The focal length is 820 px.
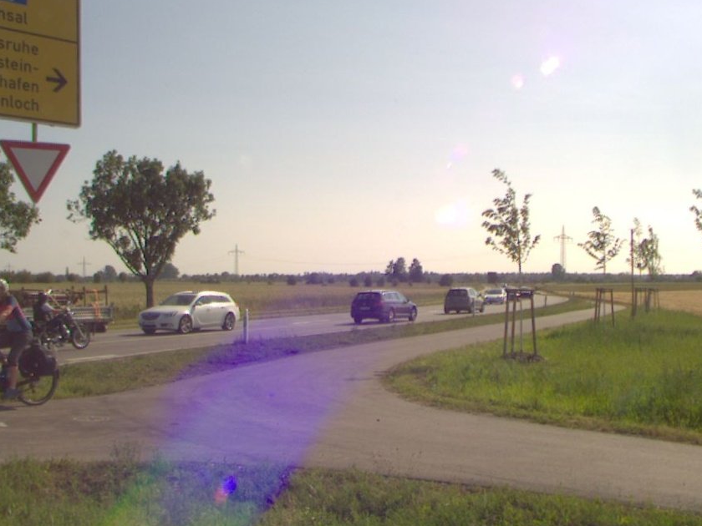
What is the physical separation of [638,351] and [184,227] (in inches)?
1243

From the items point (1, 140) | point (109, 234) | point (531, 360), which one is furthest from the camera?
point (109, 234)

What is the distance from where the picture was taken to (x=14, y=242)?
42151 millimetres

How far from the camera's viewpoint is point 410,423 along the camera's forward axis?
1106 centimetres

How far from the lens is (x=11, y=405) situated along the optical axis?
37.6 ft

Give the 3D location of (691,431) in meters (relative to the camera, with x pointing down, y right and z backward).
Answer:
(2.18, 4.55, -11.01)

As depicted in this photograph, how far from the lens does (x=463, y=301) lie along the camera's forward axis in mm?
49648

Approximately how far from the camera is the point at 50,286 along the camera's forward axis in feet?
82.7

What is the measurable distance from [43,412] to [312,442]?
12.4 feet

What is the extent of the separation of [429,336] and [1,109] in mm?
22379

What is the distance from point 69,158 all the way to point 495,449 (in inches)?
247

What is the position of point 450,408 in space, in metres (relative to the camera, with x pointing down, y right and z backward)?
(2.21, 1.55, -12.84)

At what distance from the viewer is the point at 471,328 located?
3518cm

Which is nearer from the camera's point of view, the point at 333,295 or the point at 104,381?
the point at 104,381

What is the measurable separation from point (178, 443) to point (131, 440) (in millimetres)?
538

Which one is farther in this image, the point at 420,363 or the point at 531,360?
the point at 531,360

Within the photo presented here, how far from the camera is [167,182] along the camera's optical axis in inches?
1900

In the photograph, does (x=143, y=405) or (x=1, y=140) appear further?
(x=143, y=405)

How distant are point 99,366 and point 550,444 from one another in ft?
32.2

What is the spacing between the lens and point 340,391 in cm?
1474

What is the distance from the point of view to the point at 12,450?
7623 mm

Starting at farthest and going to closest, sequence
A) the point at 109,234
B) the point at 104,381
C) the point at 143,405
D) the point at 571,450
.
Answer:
1. the point at 109,234
2. the point at 104,381
3. the point at 143,405
4. the point at 571,450

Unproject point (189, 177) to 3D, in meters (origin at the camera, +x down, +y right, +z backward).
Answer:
(-4.88, -9.69, -49.03)
